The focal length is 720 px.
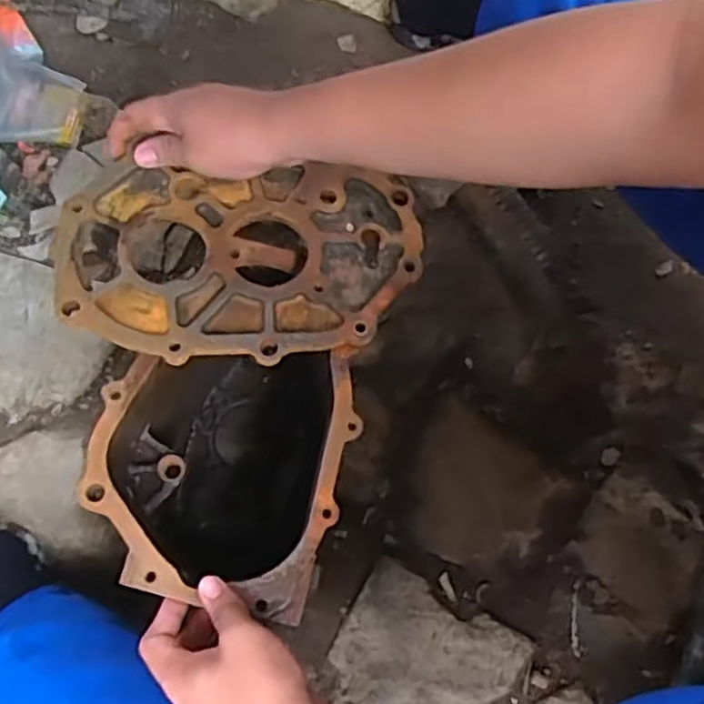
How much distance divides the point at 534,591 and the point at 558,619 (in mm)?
36

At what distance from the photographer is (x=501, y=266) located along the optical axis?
32.14 inches

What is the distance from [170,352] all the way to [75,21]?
1.922ft

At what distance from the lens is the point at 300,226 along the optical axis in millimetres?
578

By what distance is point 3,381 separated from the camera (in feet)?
2.638

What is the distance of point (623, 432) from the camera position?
77.5cm

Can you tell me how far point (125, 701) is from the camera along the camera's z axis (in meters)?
0.520

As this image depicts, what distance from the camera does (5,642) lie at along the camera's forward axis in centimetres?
58.6

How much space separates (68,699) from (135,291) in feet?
1.017

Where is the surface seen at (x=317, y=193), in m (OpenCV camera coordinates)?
(-0.028, -0.129, 0.585)

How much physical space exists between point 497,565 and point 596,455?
0.518ft

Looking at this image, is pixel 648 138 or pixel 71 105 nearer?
pixel 648 138

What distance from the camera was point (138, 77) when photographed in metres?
0.890

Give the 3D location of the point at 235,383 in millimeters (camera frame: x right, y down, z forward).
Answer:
(-123, 33, 763)

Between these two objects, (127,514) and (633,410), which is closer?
(127,514)

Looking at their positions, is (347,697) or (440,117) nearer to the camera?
(440,117)

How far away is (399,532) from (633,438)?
27.0 cm

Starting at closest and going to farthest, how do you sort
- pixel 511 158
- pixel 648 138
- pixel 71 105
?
pixel 648 138 < pixel 511 158 < pixel 71 105

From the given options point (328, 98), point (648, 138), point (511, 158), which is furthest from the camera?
point (328, 98)

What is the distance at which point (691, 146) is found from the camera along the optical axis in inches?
14.36

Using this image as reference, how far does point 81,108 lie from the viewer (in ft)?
2.836

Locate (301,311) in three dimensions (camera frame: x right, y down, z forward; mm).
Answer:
(-39, -32, 562)

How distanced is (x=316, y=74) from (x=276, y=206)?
0.409 meters
